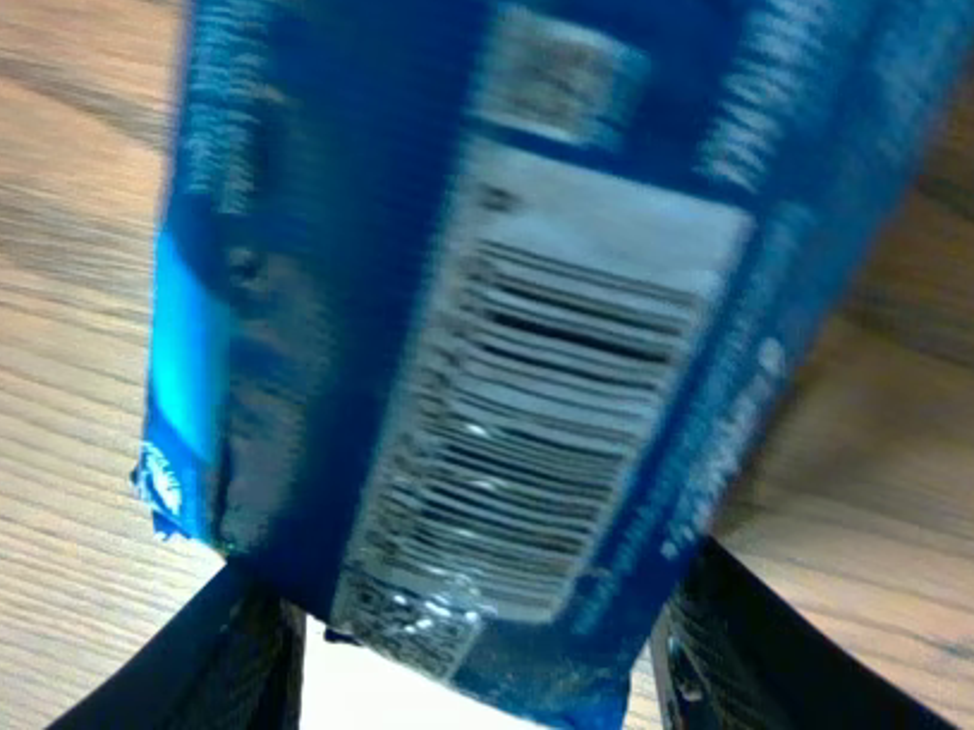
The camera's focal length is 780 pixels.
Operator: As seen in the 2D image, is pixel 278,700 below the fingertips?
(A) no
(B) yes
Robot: B
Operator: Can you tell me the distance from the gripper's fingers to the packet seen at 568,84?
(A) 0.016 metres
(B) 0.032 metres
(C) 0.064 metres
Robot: C
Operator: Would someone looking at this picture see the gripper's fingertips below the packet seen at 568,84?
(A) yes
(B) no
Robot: A
